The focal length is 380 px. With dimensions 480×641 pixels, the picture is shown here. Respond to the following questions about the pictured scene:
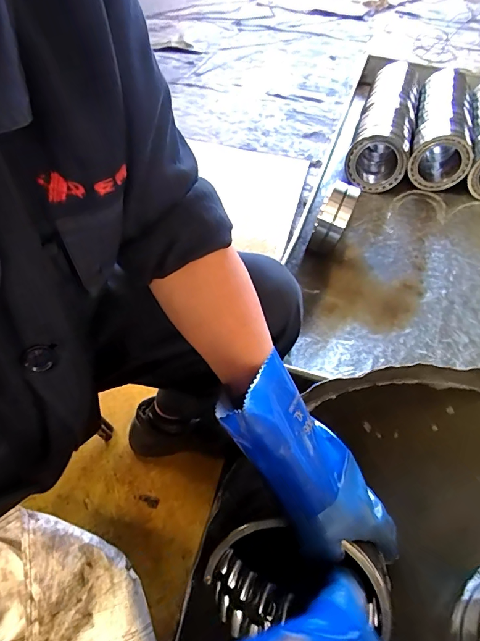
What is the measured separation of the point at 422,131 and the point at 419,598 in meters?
1.116

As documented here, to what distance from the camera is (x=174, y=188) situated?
313mm

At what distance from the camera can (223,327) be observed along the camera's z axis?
344 millimetres

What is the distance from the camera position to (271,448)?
0.282 m

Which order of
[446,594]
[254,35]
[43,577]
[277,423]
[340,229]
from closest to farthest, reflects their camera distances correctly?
[277,423] → [446,594] → [43,577] → [340,229] → [254,35]

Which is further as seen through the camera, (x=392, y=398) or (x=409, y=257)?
(x=409, y=257)

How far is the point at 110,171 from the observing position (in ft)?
0.799

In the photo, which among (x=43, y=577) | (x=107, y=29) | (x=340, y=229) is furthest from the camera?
(x=340, y=229)

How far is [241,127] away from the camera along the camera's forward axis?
1539 mm

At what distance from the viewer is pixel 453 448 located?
44.8 cm

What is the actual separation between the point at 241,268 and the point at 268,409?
0.451 feet

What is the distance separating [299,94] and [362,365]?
1451 millimetres

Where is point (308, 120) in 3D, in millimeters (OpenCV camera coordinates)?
(268, -788, 1511)

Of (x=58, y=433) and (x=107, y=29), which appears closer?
(x=107, y=29)

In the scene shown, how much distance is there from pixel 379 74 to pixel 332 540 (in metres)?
1.452

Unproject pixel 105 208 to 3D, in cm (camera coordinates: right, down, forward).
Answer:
(-9.0, -7.5, 25.8)

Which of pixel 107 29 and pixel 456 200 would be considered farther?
pixel 456 200

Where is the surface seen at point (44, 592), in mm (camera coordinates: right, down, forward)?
(-281, 390, 551)

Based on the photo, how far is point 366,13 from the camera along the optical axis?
219.3 cm

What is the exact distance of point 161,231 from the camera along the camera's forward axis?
32.3 cm

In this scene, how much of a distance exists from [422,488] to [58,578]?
0.521 meters

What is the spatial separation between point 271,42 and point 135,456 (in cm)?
218.3

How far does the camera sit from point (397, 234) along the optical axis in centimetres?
97.7
